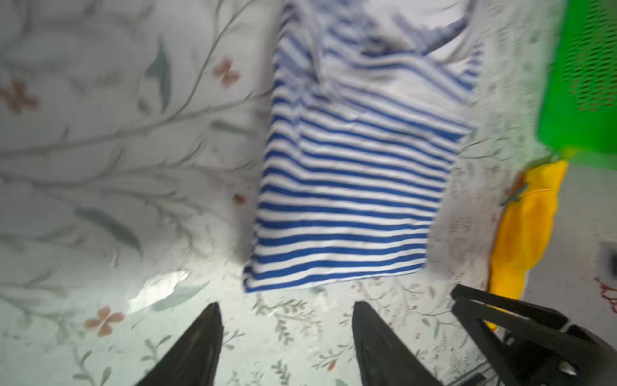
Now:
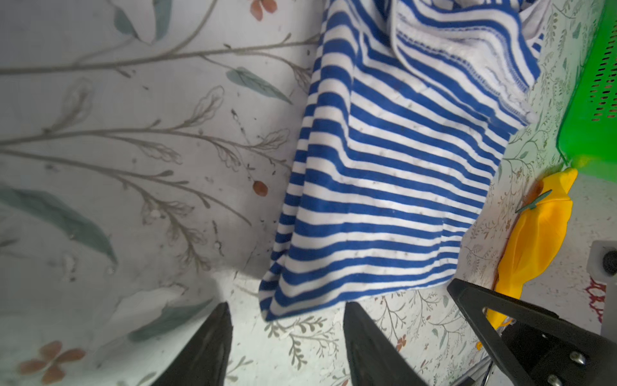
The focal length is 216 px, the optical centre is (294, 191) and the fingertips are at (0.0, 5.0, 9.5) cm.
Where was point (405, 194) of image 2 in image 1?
[357, 195]
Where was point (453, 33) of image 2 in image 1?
[376, 73]
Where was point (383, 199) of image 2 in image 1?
[339, 201]
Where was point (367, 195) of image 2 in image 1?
[323, 198]
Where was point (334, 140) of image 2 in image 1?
[284, 162]
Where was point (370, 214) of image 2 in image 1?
[326, 212]
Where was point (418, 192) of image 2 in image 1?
[369, 193]
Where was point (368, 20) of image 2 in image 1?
[307, 74]
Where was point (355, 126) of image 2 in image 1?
[306, 149]
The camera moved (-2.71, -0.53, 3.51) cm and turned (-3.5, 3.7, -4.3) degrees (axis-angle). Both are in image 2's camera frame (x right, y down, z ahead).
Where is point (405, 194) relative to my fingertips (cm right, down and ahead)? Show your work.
Match in image 1: (357, 195)
Lens distortion: small
Corrected for the turn = (357, 195) rotated by (3.5, -3.7, 4.3) degrees = (342, 186)
Shift in x = 342 - 405 = -63 px
Pixels from centre = 342 - 294 = 48 px
Depth = (focal length * move right - pixels from centre * move ahead) / shift = (216 * (-2.71) - 48 * 3.51) / (-63) = (-585.36 - 168.48) / (-63) = -753.84 / (-63) = 12.0 cm
Right of the camera = (x - centre x) * depth / focal length = (405 - 294) * 12.0 / 216 = 6.2 cm
Down from the camera = (y - centre y) * depth / focal length = (194 - 191) * 12.0 / 216 = 0.2 cm
From the fingertips = (right, down, depth) - fingertips = (6.2, 0.2, 12.0) - (0.0, 5.0, 9.5) = (6.2, -4.8, 2.5) cm
Between the fingers? no
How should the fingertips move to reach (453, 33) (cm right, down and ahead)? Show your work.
Match in image 1: (376, 73)
Lens distortion: small
Corrected for the turn = (376, 73) rotated by (3.5, -3.7, 4.3) degrees = (372, 65)
Shift in x = 372 - 453 = -81 px
Pixels from centre = 372 - 294 = 78 px
Depth = (focal length * move right - pixels from centre * move ahead) / shift = (216 * (-2.71) - 78 * 3.51) / (-81) = (-585.36 - 273.78) / (-81) = -859.14 / (-81) = 10.6 cm
Right of the camera ≈ 7.9 cm
Down from the camera ≈ -7.3 cm
From the fingertips = (right, down, depth) - fingertips = (7.9, -7.3, 10.6) - (0.0, 5.0, 9.5) = (7.9, -12.3, 1.1) cm
Between the fingers? no
